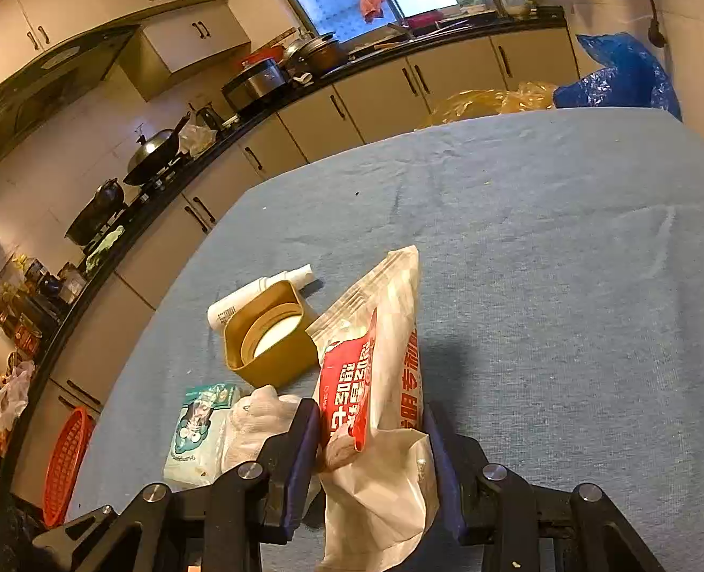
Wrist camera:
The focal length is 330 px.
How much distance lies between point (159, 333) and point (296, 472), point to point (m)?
about 0.363 m
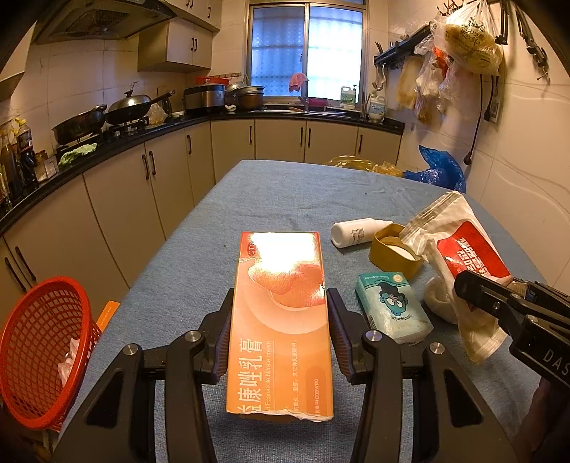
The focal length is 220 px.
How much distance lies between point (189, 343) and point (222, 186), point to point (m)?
about 0.359 m
